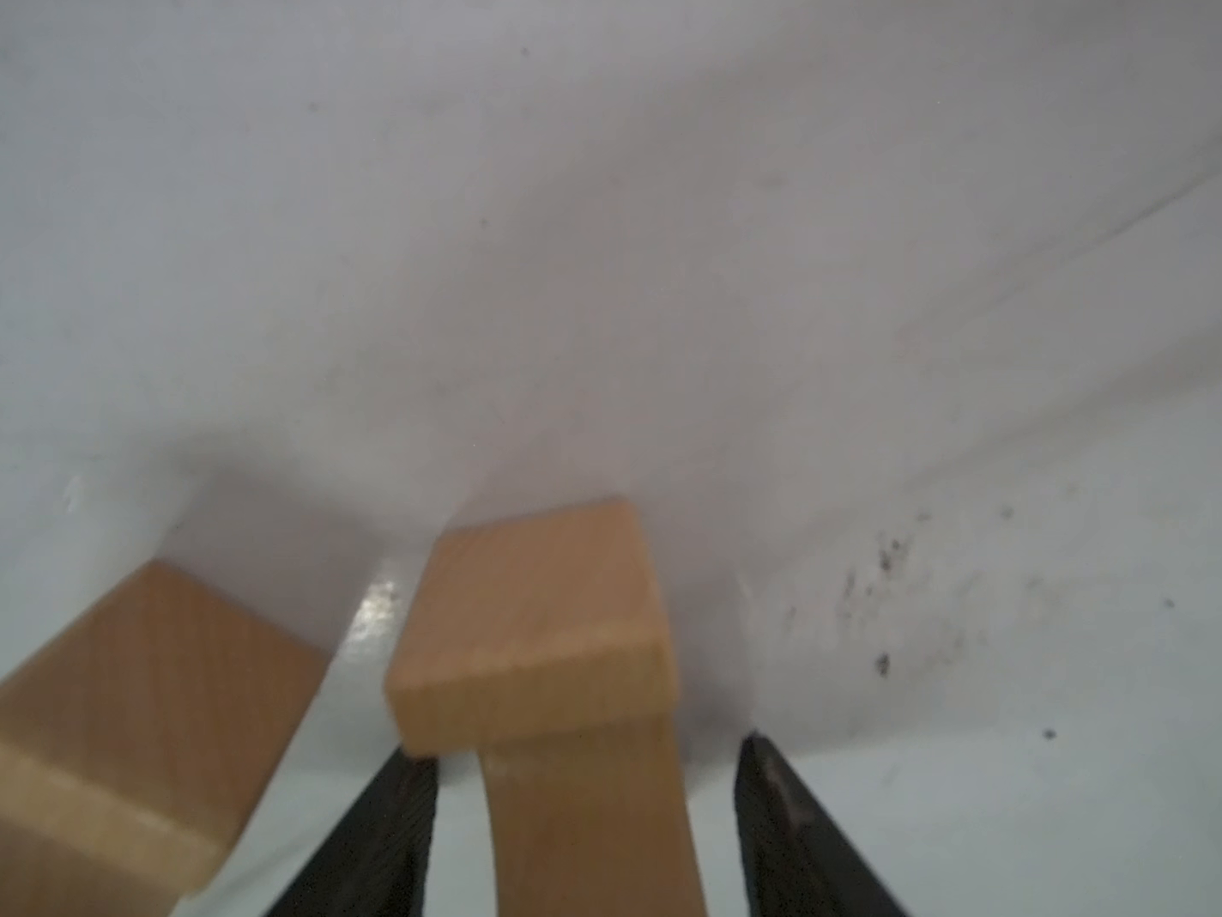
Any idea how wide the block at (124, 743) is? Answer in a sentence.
The breadth of the block at (124, 743) is about 0.028 meters.
